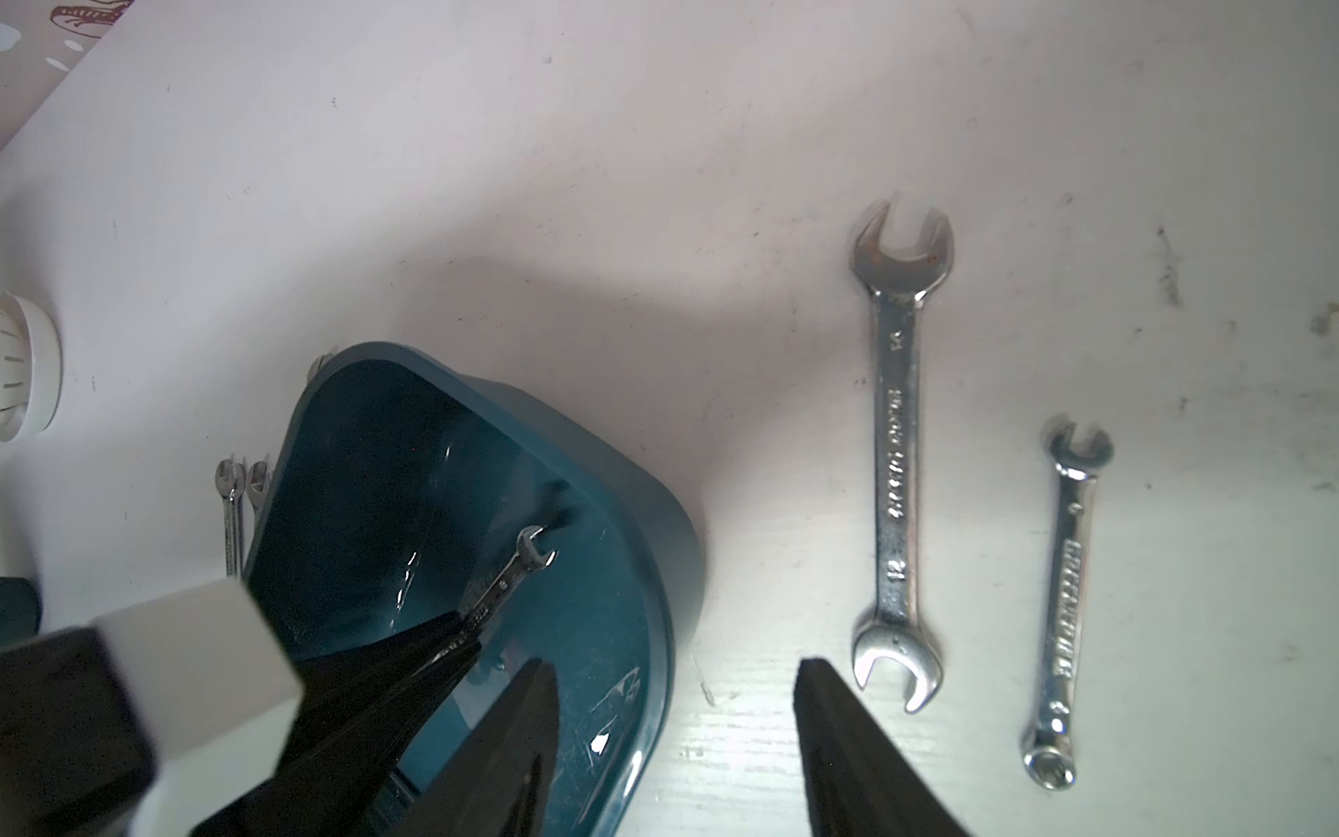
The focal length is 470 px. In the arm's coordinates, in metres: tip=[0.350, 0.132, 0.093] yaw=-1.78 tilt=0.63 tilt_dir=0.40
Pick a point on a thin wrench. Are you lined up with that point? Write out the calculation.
Thin wrench: at (230, 475)
Spot straight below the gripper: (761, 571)
Gap right in the image ~ -0.341 m
Gap up in the image ~ 0.019 m
Image right, in the arm's axes = (cos(yaw), sin(yaw)) = (cos(-1.78), sin(-1.78)) = (-0.208, -0.978)
Image up, in the arm's axes = (-sin(yaw), cos(yaw)) = (0.978, -0.208)
Move = gap right * image right + gap up * image up = -0.341 * (-0.208, -0.978) + 0.019 * (0.978, -0.208) = (0.090, 0.330) m
New position = tip + move = (0.350, 0.132) + (0.090, 0.330) = (0.440, 0.462) m
Length of the move = sqrt(0.090**2 + 0.330**2) = 0.342 m
Lined up (within 0.02 m)? 0.342 >= 0.02, so no
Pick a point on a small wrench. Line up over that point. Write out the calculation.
Small wrench: at (1048, 748)
Spot straight below the gripper: (761, 571)
Gap right in the image ~ 0.085 m
Gap up in the image ~ -0.039 m
Image right, in the arm's axes = (cos(yaw), sin(yaw)) = (cos(-1.78), sin(-1.78)) = (-0.208, -0.978)
Image up, in the arm's axes = (-sin(yaw), cos(yaw)) = (0.978, -0.208)
Move = gap right * image right + gap up * image up = 0.085 * (-0.208, -0.978) + (-0.039) * (0.978, -0.208) = (-0.056, -0.075) m
New position = tip + move = (0.350, 0.132) + (-0.056, -0.075) = (0.294, 0.057) m
Length of the move = sqrt((-0.056)**2 + (-0.075)**2) = 0.094 m
Lined up already (within 0.02 m)? 0.094 >= 0.02, so no
